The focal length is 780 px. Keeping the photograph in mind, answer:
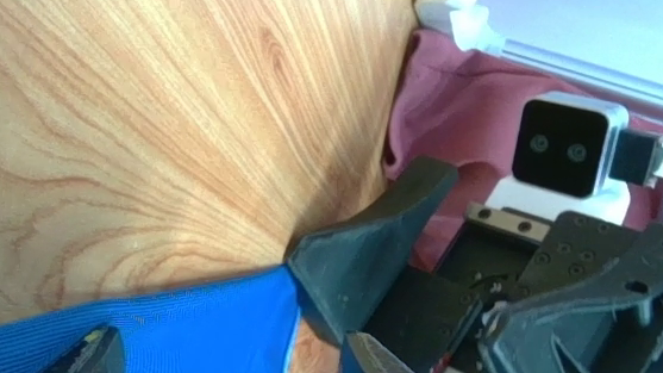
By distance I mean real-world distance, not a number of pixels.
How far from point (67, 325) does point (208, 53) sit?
67mm

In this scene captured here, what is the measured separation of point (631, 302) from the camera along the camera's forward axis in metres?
0.289

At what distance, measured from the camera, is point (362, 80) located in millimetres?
347

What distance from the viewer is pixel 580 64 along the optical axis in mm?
711

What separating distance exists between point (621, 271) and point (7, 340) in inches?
9.71

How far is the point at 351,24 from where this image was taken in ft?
0.965

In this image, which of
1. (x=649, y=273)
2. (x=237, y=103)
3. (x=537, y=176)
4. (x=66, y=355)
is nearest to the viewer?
(x=66, y=355)

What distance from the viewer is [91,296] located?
13.9 centimetres

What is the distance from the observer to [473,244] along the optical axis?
1.219 feet

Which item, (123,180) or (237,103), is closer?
(123,180)

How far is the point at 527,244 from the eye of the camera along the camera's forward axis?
0.358m

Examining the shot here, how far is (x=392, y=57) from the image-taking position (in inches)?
16.31

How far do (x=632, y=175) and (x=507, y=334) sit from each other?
15.9cm

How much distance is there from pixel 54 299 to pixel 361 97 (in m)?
0.248

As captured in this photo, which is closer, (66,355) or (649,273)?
(66,355)

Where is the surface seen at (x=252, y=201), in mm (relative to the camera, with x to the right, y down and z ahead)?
(-24, 5, 230)

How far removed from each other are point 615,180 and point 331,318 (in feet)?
0.493

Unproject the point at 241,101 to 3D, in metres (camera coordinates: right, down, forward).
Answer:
(-0.023, -0.021, 0.196)

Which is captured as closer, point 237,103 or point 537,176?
point 237,103

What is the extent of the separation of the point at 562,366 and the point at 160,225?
17.2 centimetres

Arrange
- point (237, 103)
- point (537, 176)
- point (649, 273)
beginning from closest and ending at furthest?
point (237, 103) < point (649, 273) < point (537, 176)

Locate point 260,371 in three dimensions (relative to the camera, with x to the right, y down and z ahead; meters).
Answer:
(-0.027, 0.070, 0.289)

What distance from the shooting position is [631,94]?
2.120 feet
